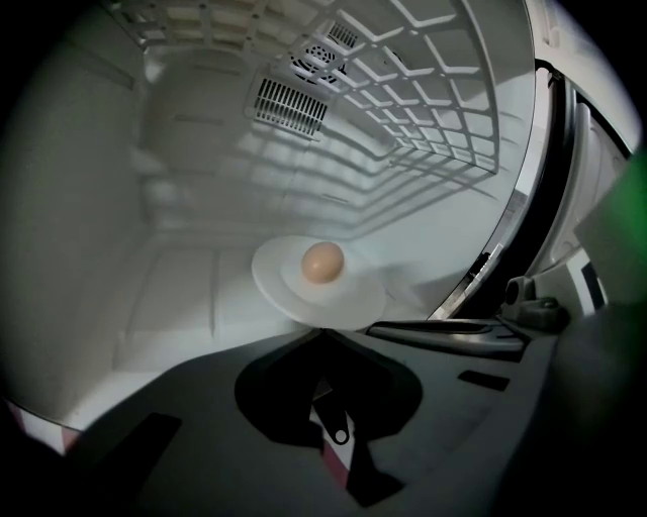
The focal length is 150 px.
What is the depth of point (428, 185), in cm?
17.7
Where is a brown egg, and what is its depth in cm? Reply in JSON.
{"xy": [321, 264], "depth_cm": 13.9}
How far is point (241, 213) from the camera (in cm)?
18.1
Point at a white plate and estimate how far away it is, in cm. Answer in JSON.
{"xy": [340, 298], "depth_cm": 14.2}
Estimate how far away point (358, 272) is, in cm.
17.9
